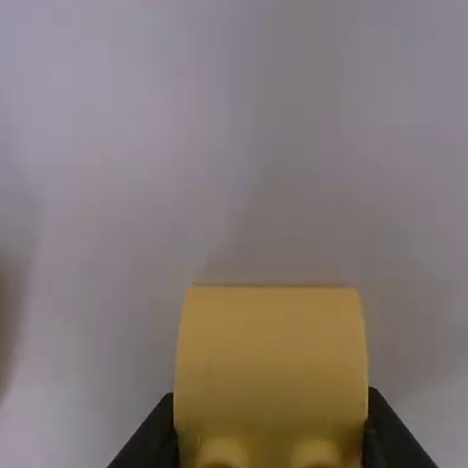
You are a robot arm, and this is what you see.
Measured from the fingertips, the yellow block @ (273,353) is 0.025 metres away.
